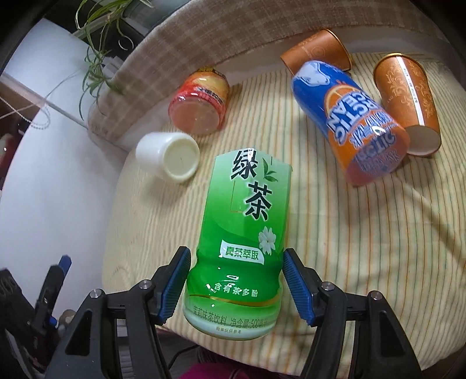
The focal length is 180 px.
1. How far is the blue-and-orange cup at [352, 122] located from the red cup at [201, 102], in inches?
7.5
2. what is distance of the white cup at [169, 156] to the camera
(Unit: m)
0.213
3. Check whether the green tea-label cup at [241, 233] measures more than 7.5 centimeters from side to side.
No.
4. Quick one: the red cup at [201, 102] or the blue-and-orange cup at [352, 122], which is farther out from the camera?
red cup
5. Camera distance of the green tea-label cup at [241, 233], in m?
0.098
